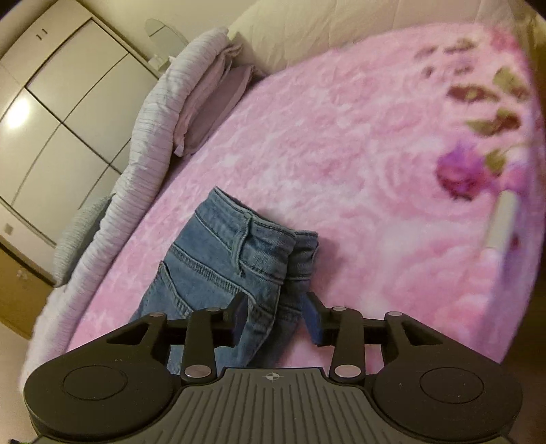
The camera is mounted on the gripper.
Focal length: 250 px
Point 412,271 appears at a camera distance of 5.9 inches.
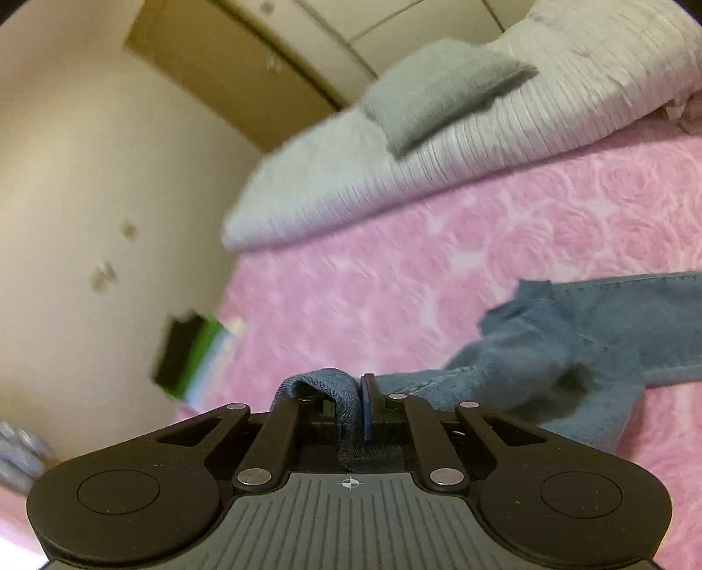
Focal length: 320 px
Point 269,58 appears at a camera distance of 68.0 inches.
